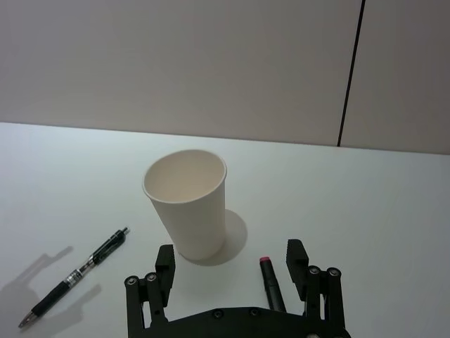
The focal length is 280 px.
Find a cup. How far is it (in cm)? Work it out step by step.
Pixel: (183, 184)
Opposite edges: (183, 255), (185, 150)
Size in pixels = sqrt((185 - 183)^2 + (255 - 150)^2) = 105 px
Real size ≈ 12.4 cm
Depth = focal length * real size / size in pixels = 280 * 12.4 / 105 = 33.1 cm
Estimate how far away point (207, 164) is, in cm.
32.1
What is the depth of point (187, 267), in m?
0.331
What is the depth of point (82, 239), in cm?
38.4
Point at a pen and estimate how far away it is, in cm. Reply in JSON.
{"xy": [116, 239], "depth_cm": 36.4}
